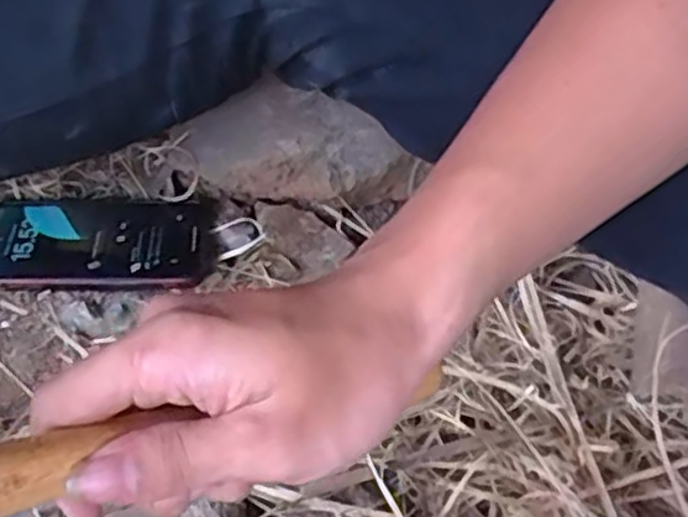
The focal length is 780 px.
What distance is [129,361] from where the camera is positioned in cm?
23.1

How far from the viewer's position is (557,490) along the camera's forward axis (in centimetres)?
42.2

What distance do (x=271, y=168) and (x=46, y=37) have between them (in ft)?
0.56

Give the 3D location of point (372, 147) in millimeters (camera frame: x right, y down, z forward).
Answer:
(19, -77, 543)

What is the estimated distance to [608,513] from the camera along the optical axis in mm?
425

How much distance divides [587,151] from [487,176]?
0.04m

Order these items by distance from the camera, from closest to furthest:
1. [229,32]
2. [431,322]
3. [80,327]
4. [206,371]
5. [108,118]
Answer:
[206,371], [431,322], [229,32], [108,118], [80,327]

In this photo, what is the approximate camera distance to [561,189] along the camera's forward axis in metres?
0.29

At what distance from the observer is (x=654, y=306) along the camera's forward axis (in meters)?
0.48

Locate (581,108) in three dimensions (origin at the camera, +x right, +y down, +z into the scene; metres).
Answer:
(0.086, -0.055, 0.292)

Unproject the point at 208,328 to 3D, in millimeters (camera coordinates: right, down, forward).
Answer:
(-42, 21, 236)

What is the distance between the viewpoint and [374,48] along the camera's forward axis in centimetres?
36.9

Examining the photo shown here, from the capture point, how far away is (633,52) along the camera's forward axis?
0.30 metres

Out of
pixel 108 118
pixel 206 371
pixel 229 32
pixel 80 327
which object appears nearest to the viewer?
pixel 206 371

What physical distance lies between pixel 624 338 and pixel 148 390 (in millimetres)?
368

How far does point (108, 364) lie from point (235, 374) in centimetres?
3.9

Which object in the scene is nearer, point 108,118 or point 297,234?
point 108,118

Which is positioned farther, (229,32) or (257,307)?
(229,32)

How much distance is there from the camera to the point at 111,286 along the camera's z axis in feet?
1.65

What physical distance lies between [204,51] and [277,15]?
1.90 inches

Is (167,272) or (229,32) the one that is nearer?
(229,32)

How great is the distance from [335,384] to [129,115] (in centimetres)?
25.8

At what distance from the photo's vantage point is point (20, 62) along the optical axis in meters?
0.41
